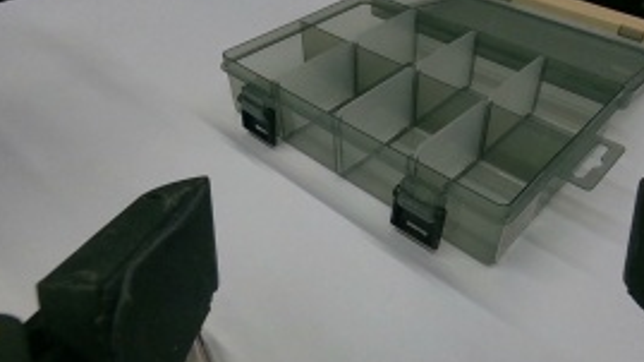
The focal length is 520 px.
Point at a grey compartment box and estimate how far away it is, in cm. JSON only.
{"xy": [444, 89], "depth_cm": 29.1}
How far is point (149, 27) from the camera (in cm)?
42.2
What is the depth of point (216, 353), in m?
0.207
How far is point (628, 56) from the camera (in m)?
0.381
